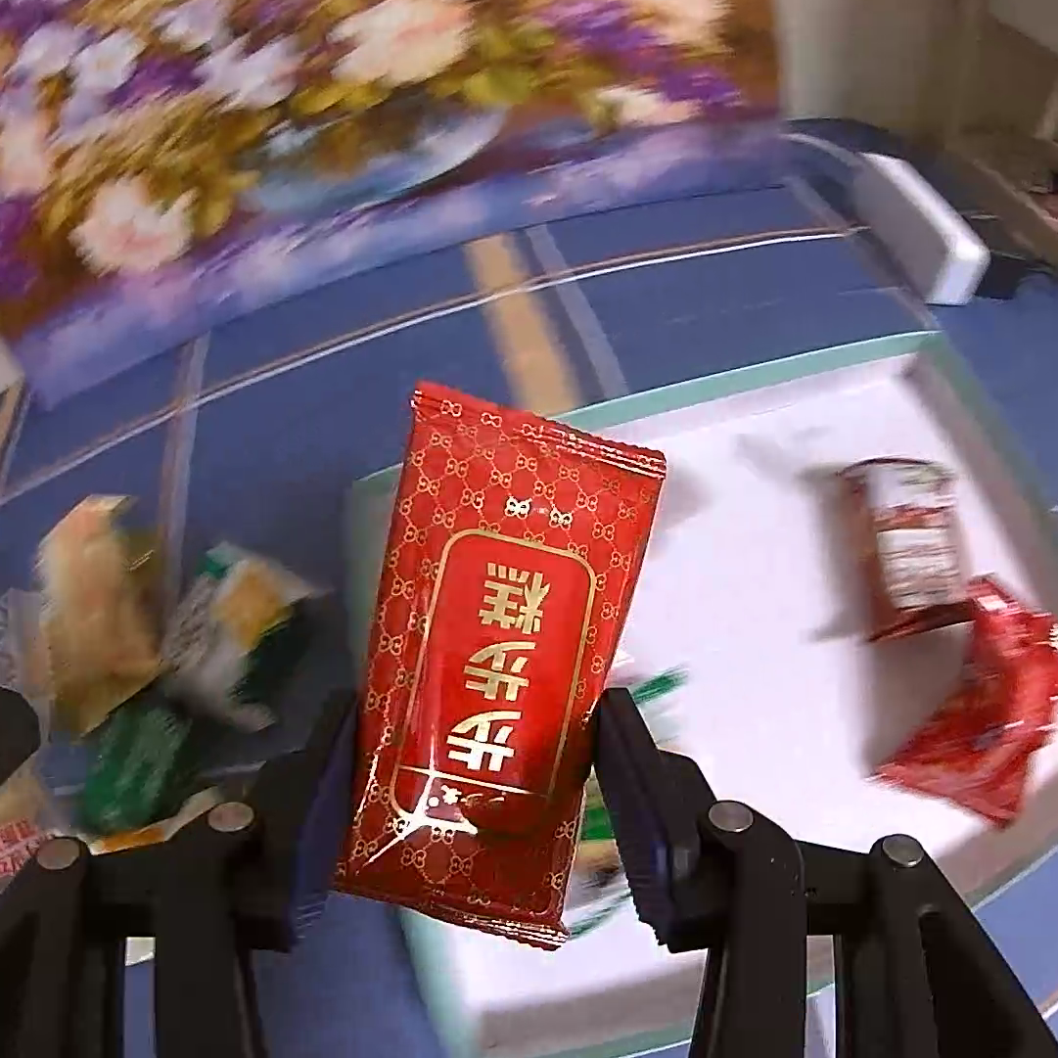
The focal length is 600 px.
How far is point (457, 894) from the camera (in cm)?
10.4
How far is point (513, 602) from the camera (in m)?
0.115
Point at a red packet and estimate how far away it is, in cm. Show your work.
Position in the image: (524, 519)
Endpoints: (370, 640), (601, 689)
Apparent size = √((601 − 370)² + (689 − 640)²) = 236 px
Real size ≈ 4.6 cm
Distance = focal length × real size ÷ apparent size = 600 × 4.6 ÷ 236 = 11.7 cm
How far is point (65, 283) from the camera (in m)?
0.316
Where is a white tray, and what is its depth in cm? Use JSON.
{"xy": [791, 709], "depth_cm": 19.3}
